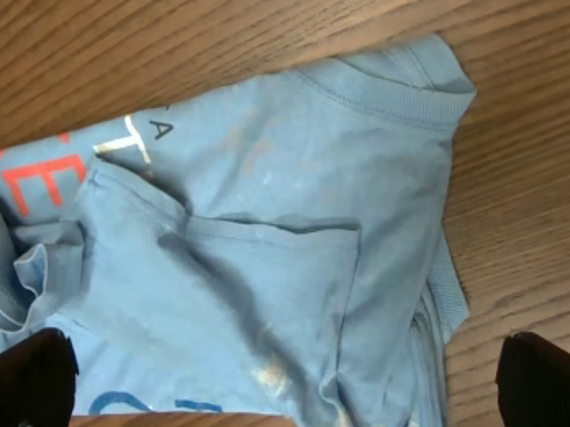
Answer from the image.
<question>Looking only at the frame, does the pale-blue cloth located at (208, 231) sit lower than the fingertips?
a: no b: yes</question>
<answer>a</answer>
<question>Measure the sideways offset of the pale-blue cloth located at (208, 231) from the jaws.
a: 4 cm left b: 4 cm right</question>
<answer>a</answer>
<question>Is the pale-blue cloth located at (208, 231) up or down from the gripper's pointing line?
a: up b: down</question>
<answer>b</answer>
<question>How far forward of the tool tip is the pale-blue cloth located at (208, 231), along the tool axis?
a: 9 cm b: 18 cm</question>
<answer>b</answer>
